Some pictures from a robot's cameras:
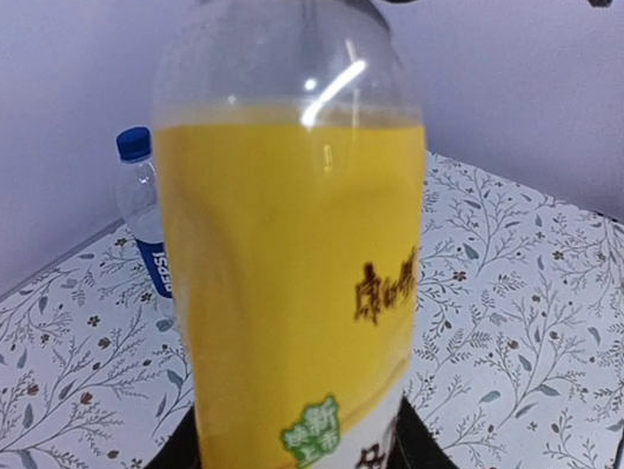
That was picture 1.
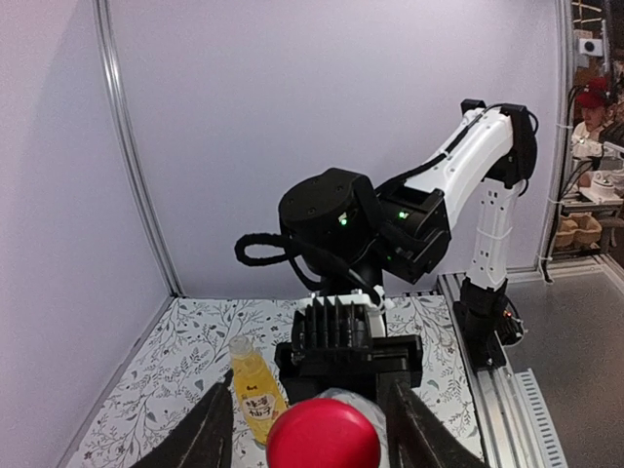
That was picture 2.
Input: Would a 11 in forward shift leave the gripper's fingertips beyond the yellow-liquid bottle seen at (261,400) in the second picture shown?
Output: yes
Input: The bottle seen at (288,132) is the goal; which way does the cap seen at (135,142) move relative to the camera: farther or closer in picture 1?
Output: closer
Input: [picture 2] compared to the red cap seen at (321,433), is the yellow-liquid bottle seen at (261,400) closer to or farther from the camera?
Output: farther
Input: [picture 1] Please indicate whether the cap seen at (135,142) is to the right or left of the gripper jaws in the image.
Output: left
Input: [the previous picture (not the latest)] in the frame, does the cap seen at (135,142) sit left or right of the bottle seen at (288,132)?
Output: left
